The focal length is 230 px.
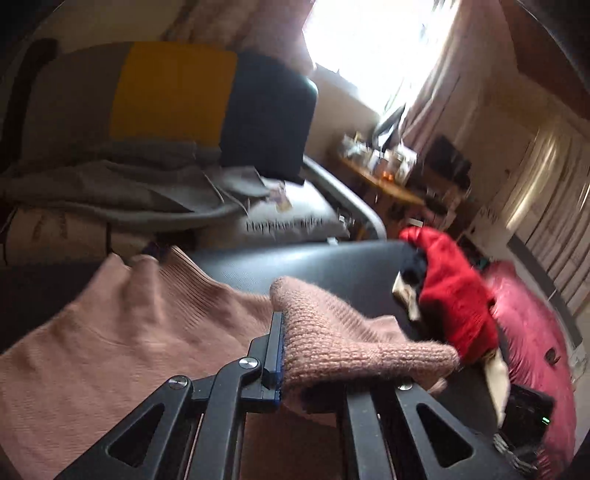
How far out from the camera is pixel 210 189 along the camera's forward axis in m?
0.545

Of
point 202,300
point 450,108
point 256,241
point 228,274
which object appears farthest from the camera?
point 450,108

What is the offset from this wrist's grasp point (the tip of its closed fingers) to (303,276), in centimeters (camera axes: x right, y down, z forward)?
(2.0, -0.5, 21.0)

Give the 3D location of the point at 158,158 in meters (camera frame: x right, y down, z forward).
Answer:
(-0.352, -0.262, 0.493)

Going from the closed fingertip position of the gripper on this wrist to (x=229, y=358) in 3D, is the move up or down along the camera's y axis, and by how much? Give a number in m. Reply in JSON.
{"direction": "down", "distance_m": 0.059}

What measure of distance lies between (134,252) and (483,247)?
2.827 meters

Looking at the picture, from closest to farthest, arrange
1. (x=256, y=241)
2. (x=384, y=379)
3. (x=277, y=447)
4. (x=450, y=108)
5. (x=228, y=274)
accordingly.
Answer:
(x=384, y=379) < (x=277, y=447) < (x=228, y=274) < (x=256, y=241) < (x=450, y=108)

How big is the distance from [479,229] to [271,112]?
8.124ft

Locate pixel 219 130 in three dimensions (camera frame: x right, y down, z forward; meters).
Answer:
(-0.226, -0.401, 0.621)

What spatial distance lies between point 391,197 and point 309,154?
0.494 metres

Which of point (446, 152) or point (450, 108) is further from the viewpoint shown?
point (446, 152)

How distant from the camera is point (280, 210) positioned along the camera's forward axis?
64.4 cm

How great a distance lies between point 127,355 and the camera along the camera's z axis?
14.8 cm

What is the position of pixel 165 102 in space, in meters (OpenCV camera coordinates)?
(-0.367, -0.453, 0.484)

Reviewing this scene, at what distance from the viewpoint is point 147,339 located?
0.553ft

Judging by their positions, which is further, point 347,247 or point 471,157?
point 471,157

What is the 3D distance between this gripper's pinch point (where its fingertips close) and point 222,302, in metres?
0.121

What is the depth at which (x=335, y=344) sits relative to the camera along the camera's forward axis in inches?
3.57

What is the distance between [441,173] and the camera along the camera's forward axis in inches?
69.36

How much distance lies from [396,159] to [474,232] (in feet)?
5.374

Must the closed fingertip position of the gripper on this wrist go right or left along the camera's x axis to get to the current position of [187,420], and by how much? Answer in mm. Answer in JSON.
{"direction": "left", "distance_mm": 36}

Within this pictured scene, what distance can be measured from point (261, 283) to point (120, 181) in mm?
435

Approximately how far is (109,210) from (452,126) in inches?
101.83

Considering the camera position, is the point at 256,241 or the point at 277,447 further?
the point at 256,241

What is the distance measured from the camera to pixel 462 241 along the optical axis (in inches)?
79.55

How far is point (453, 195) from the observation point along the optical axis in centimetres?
160.7

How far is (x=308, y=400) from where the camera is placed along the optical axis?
0.086 m
